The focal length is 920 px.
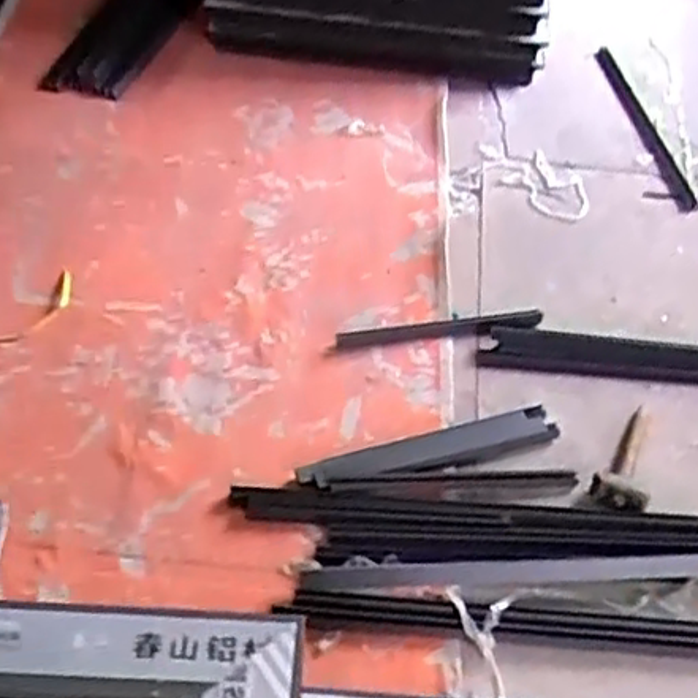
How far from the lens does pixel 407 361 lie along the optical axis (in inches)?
71.83

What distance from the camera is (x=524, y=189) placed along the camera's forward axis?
225.5 centimetres

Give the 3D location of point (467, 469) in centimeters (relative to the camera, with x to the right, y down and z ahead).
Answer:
(21.2, 21.5, 163.6)

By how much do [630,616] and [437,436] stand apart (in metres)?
0.456

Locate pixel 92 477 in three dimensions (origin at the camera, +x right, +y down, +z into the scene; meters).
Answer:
(-0.445, 0.223, 1.617)

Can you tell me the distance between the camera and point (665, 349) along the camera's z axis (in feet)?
6.243

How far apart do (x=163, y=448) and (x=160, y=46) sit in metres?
1.212

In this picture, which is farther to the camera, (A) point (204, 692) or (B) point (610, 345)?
(B) point (610, 345)

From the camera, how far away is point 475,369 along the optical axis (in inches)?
71.18

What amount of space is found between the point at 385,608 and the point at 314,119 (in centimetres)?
141.2

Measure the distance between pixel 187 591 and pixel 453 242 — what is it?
997mm

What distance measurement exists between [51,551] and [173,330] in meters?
0.541

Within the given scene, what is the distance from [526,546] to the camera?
4.968ft

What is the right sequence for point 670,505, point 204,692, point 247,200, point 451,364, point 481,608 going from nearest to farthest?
point 204,692
point 481,608
point 670,505
point 451,364
point 247,200

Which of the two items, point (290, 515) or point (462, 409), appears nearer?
point (290, 515)

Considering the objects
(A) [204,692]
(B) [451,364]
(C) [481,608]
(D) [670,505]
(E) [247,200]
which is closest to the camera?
(A) [204,692]

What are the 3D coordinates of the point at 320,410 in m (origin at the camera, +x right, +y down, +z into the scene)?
(-0.053, 0.115, 1.722)

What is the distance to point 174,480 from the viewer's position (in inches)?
63.70

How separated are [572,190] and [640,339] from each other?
20.55 inches

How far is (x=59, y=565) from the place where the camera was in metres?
1.499

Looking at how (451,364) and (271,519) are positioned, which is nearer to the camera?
(271,519)

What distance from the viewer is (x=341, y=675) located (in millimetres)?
1373

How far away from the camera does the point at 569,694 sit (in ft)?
4.252
